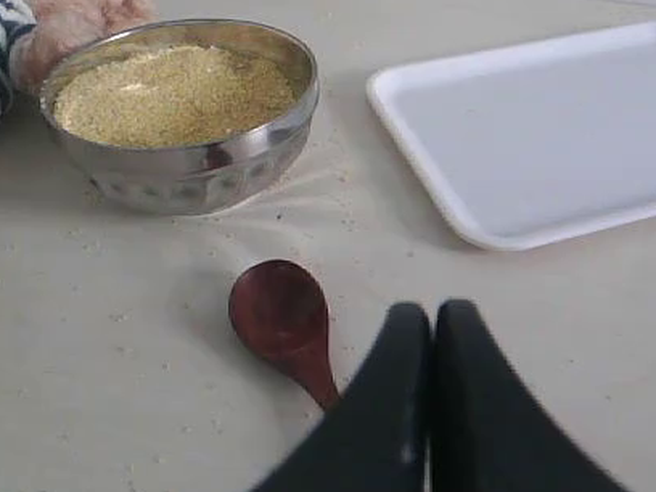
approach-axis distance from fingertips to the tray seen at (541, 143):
0.351 metres.
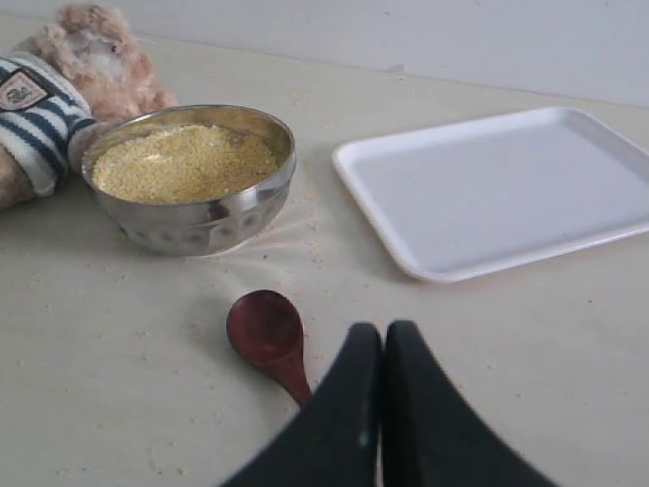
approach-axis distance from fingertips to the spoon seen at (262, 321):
0.212 metres.
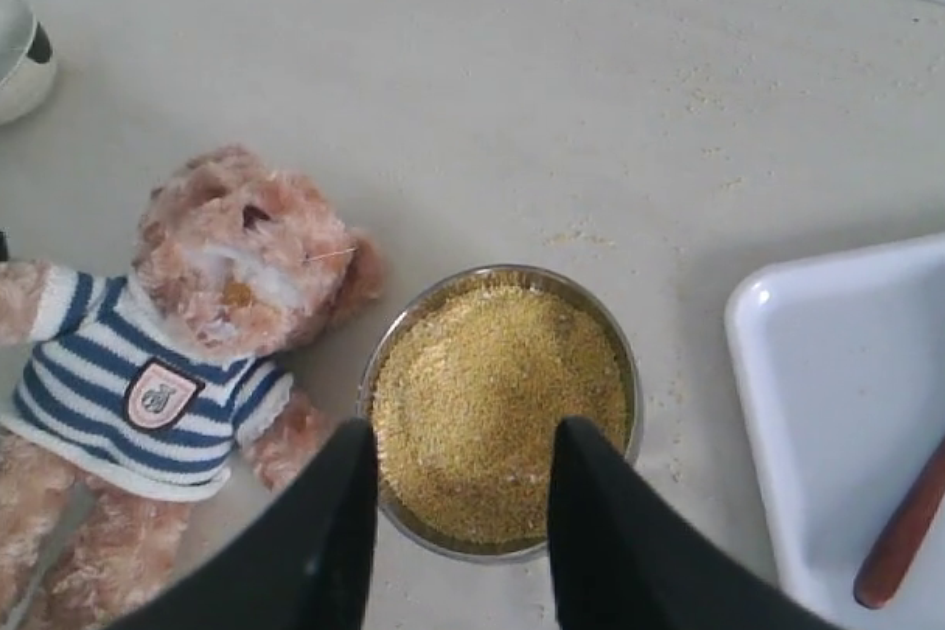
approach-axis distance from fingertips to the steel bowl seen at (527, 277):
0.257 metres.
